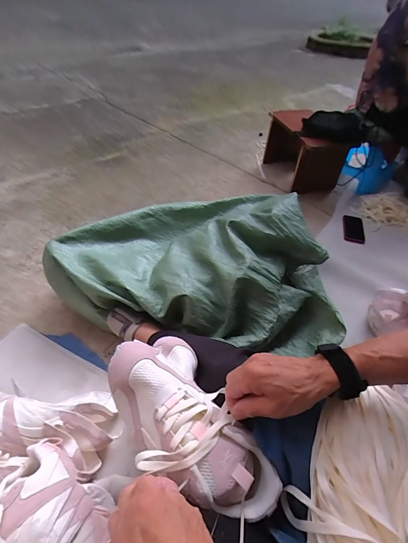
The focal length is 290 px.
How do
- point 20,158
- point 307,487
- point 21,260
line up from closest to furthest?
point 307,487, point 21,260, point 20,158

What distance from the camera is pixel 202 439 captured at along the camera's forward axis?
320 mm

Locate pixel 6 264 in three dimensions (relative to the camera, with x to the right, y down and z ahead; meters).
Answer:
(-0.730, -0.025, 1.079)

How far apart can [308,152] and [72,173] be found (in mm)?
1257

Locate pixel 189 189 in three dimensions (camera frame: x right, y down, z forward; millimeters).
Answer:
(-74, -426, 1510)

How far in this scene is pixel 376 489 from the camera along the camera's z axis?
0.956 feet

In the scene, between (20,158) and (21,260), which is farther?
(20,158)

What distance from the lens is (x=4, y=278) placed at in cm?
101.9

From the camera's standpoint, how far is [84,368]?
30.97 inches

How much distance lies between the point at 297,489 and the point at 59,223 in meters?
1.273

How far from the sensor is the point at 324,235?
4.035 feet

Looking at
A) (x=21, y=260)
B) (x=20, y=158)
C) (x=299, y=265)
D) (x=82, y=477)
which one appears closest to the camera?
(x=82, y=477)

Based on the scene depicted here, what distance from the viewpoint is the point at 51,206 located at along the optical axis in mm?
1377

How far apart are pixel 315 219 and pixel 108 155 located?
137.0 cm

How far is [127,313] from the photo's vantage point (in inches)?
30.50

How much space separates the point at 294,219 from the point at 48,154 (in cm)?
165.6

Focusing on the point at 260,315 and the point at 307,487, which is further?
the point at 260,315

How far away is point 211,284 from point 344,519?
562mm

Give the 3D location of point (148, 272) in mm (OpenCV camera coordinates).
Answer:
(-164, 2, 859)

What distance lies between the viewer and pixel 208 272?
80.5cm

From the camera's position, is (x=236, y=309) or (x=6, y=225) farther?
(x=6, y=225)

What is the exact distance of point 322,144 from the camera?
1.254 metres

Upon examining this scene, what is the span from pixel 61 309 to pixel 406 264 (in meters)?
1.280
